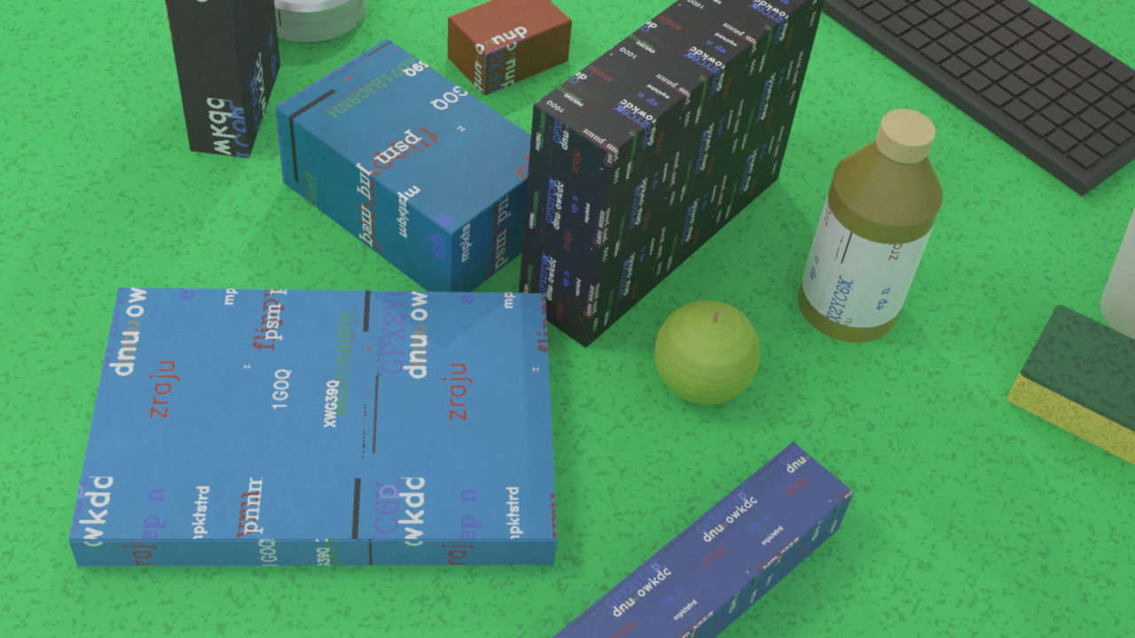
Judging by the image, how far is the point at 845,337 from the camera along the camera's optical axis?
896mm

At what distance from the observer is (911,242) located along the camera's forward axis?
0.834m

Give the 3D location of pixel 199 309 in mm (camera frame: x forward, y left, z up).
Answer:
(845, 212, 5)

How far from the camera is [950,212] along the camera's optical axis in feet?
3.214

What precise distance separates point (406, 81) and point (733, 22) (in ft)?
0.709

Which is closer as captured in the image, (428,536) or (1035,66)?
(428,536)

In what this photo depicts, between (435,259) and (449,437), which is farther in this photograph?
(435,259)

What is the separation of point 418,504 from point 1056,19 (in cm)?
64.2

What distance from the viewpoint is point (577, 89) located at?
2.579 ft

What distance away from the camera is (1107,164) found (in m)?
1.001

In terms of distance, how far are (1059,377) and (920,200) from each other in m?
0.138

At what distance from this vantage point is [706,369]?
82.1 centimetres

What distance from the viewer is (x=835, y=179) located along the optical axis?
33.00 inches

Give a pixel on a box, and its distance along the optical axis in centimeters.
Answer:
[410,167], 87.3 centimeters

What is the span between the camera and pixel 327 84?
914 mm

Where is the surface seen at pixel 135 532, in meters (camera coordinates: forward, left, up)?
(0.748, 0.221, -0.110)

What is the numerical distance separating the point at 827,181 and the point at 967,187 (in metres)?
0.097

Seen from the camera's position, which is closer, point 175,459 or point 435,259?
point 175,459
